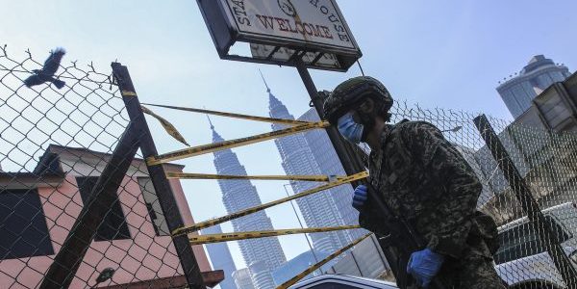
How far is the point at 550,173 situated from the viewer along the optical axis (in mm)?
9906

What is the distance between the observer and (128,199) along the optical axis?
50.5ft

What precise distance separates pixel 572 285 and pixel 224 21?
3739mm

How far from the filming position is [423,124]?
2084 millimetres

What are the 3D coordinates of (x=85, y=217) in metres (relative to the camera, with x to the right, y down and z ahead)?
(-0.98, 0.35, 2.19)

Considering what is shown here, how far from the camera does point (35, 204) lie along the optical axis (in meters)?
13.6

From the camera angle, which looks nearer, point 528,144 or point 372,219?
point 372,219

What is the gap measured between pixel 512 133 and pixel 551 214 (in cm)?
108

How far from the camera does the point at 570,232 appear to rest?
5648mm

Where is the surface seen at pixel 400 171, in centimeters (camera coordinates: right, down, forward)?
(53, 13, 214)

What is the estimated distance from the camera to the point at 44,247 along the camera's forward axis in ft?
44.1

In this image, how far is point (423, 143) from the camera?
2.03m

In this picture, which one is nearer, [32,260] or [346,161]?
[346,161]

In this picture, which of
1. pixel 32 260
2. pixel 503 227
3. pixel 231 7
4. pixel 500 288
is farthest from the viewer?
pixel 32 260

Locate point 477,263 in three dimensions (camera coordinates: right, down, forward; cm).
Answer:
(80, 50, 192)

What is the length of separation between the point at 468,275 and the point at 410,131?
26.2 inches

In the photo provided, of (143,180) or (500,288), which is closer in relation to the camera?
(500,288)

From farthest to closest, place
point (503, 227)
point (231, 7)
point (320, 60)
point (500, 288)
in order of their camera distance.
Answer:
point (503, 227) > point (320, 60) > point (231, 7) > point (500, 288)

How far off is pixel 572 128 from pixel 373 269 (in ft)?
72.3

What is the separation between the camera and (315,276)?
409 centimetres

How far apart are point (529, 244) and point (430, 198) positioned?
15.2 feet

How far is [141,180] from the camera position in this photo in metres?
16.2

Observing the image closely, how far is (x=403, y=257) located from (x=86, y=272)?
547 inches
